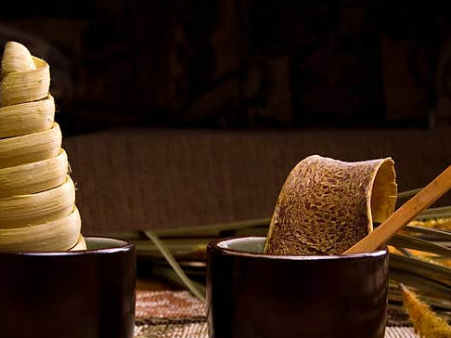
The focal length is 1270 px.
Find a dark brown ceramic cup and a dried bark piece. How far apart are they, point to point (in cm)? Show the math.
Dark brown ceramic cup: pixel (294, 335), depth ≈ 47.6 cm
Dried bark piece: pixel (330, 205), depth ≈ 51.0 cm
Offset across the image ≈ 5.2 cm
Depth offset = 51.0 - 47.6 = 3.4 cm
Total distance = √(offset across the image² + depth offset²) = √(5.2² + 3.4²) = 6.2 cm
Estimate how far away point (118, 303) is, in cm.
49.4
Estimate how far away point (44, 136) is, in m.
0.483
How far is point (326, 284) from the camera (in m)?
0.473
